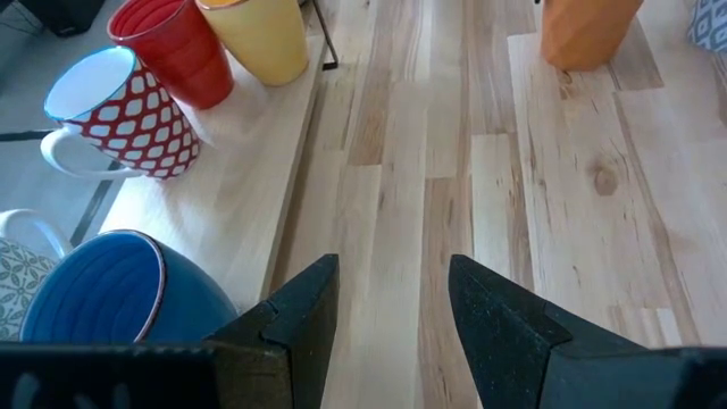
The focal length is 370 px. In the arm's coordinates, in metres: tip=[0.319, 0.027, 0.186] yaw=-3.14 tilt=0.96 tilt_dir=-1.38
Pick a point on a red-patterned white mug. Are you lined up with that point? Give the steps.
Red-patterned white mug: pixel (109, 102)
Where the gripper would land if lowered straight down: (449, 376)
Error right in the image ~ -0.228 m
Error up in the image ~ 0.179 m
Image right, in the arm's axes = (cos(yaw), sin(yaw)) = (cos(-3.14), sin(-3.14)) = (-1.000, -0.002)
Image up, in the arm's axes = (-sin(yaw), cos(yaw)) = (0.002, -1.000)
Move = error right * image right + error up * image up = -0.228 * (-1.000, -0.002) + 0.179 * (0.002, -1.000) = (0.228, -0.179) m
Goal = tip + move = (0.319, 0.027) + (0.228, -0.179) = (0.547, -0.152) m
Length of the move = sqrt(0.228**2 + (-0.179)**2) = 0.290 m
Lined up (within 0.02 m)? 0.290 >= 0.02, so no
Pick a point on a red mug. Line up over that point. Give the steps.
Red mug: pixel (160, 27)
Where the gripper would land if lowered straight down: (449, 376)
Error right in the image ~ -0.207 m
Error up in the image ~ 0.264 m
Image right, in the arm's axes = (cos(yaw), sin(yaw)) = (cos(-3.14), sin(-3.14)) = (-1.000, -0.002)
Image up, in the arm's axes = (-sin(yaw), cos(yaw)) = (0.002, -1.000)
Move = error right * image right + error up * image up = -0.207 * (-1.000, -0.002) + 0.264 * (0.002, -1.000) = (0.208, -0.264) m
Goal = tip + move = (0.319, 0.027) + (0.208, -0.264) = (0.527, -0.237) m
Length of the move = sqrt(0.208**2 + (-0.264)**2) = 0.336 m
Lined up already (within 0.02 m)? 0.336 >= 0.02, so no
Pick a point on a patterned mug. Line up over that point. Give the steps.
Patterned mug: pixel (26, 267)
Where the gripper would land if lowered straight down: (449, 376)
Error right in the image ~ -0.253 m
Error up in the image ~ 0.052 m
Image right, in the arm's axes = (cos(yaw), sin(yaw)) = (cos(-3.14), sin(-3.14)) = (-1.000, -0.002)
Image up, in the arm's axes = (-sin(yaw), cos(yaw)) = (0.002, -1.000)
Move = error right * image right + error up * image up = -0.253 * (-1.000, -0.002) + 0.052 * (0.002, -1.000) = (0.253, -0.051) m
Goal = tip + move = (0.319, 0.027) + (0.253, -0.051) = (0.572, -0.024) m
Length of the move = sqrt(0.253**2 + (-0.051)**2) = 0.258 m
Lined up already (within 0.02 m)? 0.258 >= 0.02, so no
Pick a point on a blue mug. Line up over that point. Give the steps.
Blue mug: pixel (125, 293)
Where the gripper would land if lowered straight down: (449, 376)
Error right in the image ~ -0.196 m
Error up in the image ~ 0.039 m
Image right, in the arm's axes = (cos(yaw), sin(yaw)) = (cos(-3.14), sin(-3.14)) = (-1.000, -0.002)
Image up, in the arm's axes = (-sin(yaw), cos(yaw)) = (0.002, -1.000)
Move = error right * image right + error up * image up = -0.196 * (-1.000, -0.002) + 0.039 * (0.002, -1.000) = (0.196, -0.039) m
Goal = tip + move = (0.319, 0.027) + (0.196, -0.039) = (0.515, -0.012) m
Length of the move = sqrt(0.196**2 + (-0.039)**2) = 0.200 m
Lined up already (within 0.02 m)? 0.200 >= 0.02, so no
